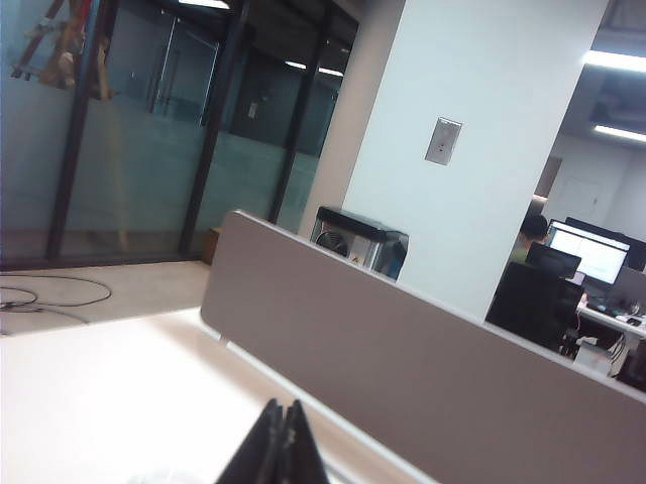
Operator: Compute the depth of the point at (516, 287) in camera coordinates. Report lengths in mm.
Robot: 2864 mm
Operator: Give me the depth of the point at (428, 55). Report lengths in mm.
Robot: 2523 mm
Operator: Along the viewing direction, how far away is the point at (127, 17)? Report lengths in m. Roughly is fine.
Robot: 3.00 m
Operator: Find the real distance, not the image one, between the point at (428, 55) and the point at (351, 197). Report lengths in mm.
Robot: 886 mm
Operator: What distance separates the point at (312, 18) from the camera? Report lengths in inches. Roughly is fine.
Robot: 160 in
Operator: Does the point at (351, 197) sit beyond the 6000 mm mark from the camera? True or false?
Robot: false
